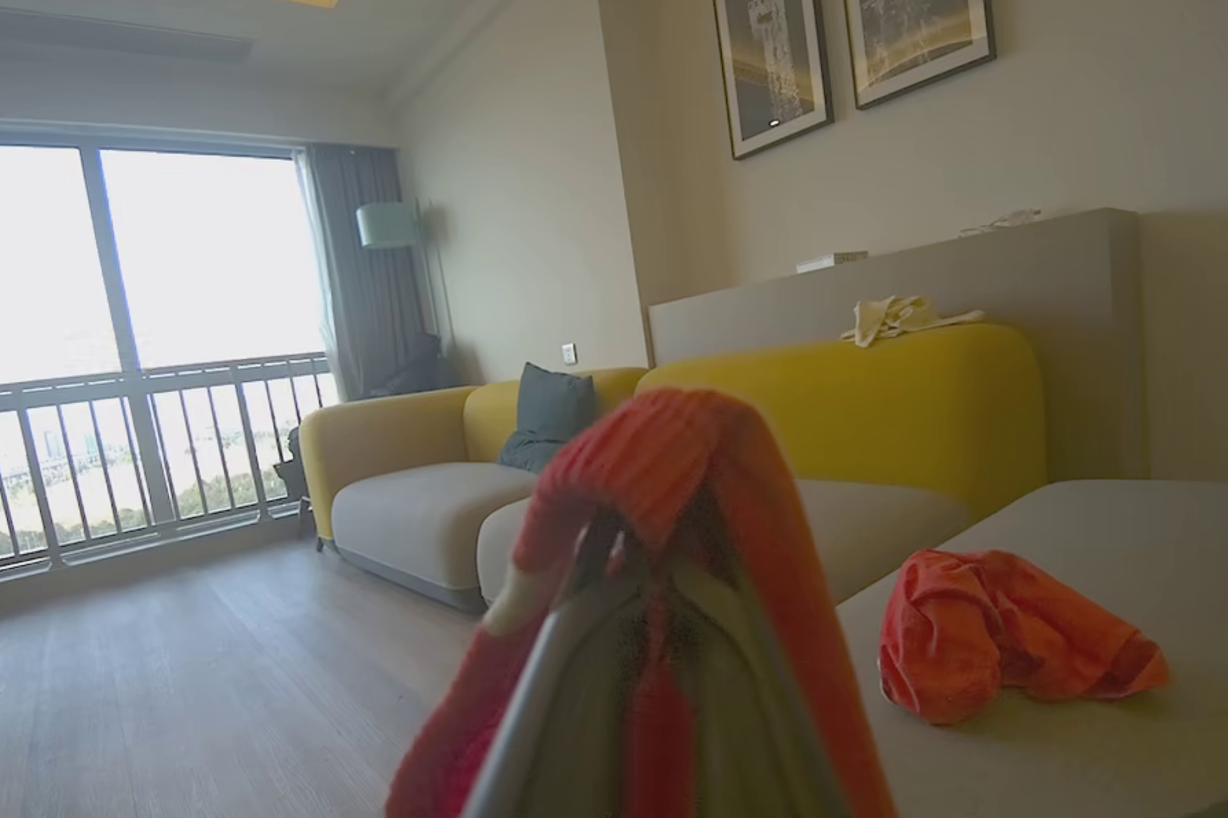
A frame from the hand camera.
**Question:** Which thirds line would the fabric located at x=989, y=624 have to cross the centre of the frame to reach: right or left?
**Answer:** left

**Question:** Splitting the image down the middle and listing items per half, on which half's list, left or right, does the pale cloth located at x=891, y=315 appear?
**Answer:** right

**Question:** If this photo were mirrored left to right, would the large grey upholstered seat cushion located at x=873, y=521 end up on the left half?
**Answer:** yes

